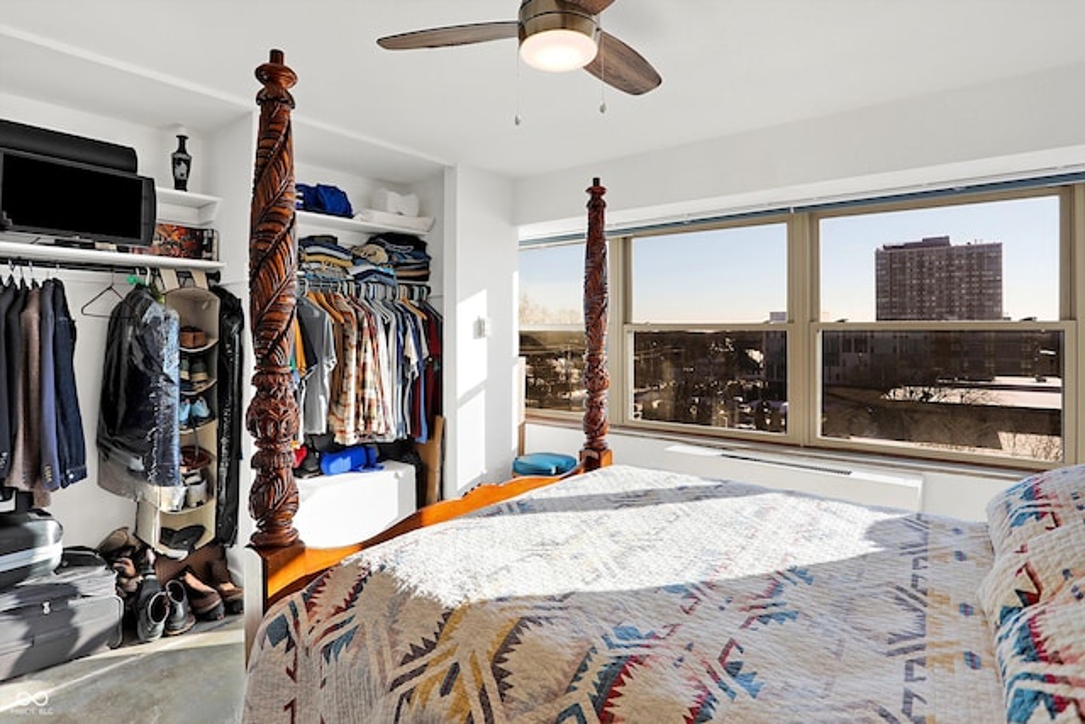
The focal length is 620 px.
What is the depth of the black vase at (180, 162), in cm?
290.4
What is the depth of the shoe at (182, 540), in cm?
284.2
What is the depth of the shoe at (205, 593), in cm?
275.2
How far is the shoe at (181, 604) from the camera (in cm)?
263.5
